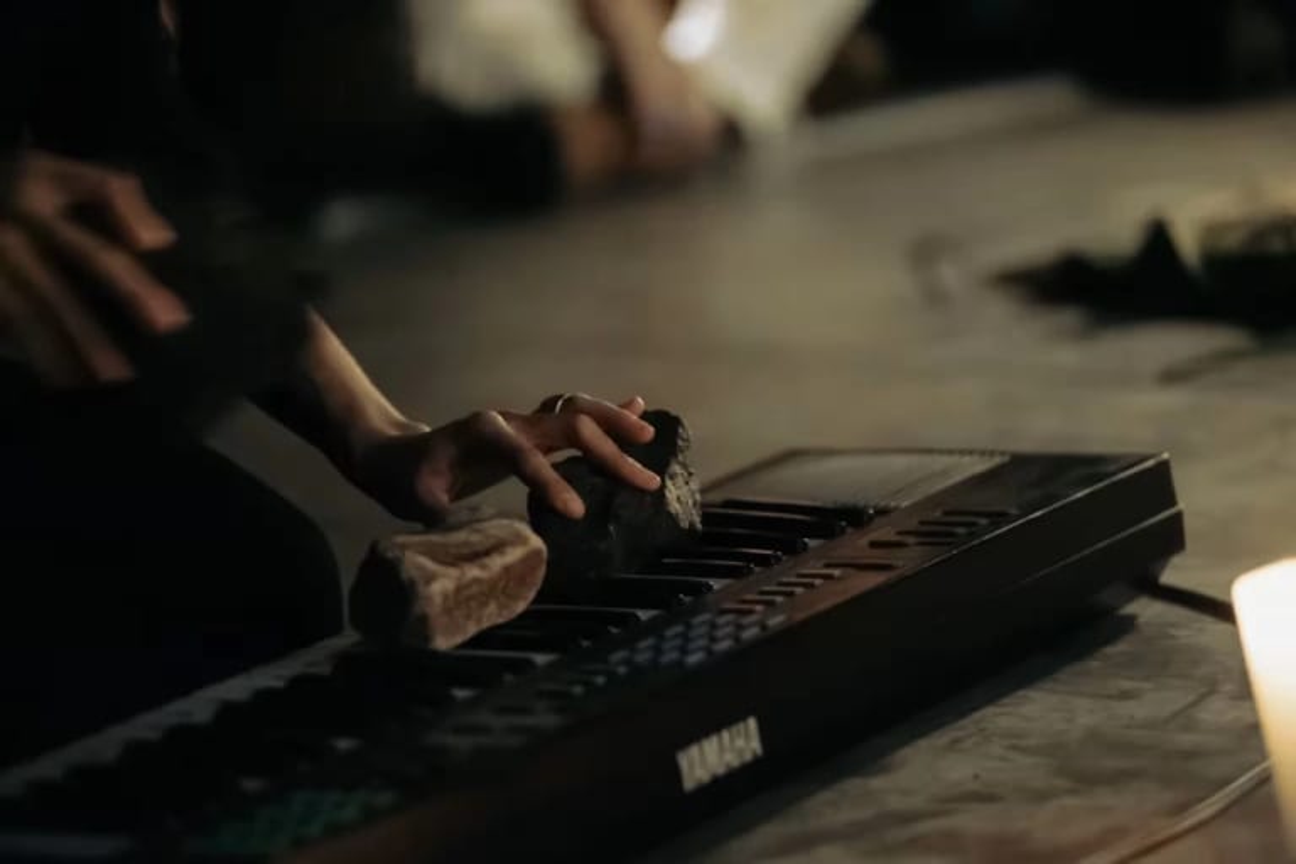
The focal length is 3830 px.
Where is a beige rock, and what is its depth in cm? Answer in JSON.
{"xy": [448, 583], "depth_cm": 202.9}
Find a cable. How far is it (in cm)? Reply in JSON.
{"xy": [1193, 601], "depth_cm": 240.3}
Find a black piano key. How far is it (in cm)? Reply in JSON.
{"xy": [805, 510], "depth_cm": 222.7}
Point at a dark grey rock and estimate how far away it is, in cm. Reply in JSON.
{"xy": [621, 512], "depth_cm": 213.6}
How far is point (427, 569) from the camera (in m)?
2.040
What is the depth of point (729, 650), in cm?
196.7
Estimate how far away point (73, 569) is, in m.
2.264
